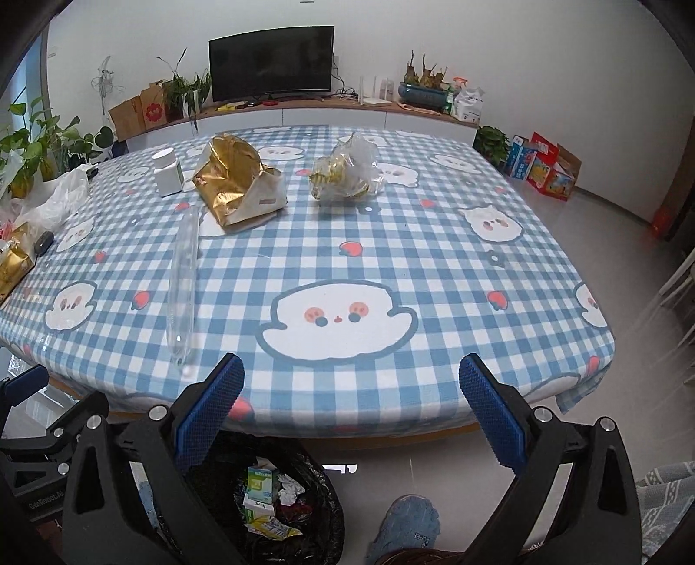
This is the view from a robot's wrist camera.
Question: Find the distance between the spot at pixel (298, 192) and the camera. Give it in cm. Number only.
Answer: 34.2

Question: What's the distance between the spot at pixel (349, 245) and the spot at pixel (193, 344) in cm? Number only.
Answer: 17.8

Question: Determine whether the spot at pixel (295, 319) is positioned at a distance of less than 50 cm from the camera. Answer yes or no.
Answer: yes

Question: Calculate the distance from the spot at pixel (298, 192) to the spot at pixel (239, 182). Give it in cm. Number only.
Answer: 8.2

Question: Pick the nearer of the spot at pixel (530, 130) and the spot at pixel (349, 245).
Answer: spot at pixel (349, 245)

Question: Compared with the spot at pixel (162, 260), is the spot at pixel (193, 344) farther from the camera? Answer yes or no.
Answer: no

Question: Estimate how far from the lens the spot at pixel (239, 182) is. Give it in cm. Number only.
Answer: 31.3

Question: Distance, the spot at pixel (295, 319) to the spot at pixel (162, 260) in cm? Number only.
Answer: 17.8

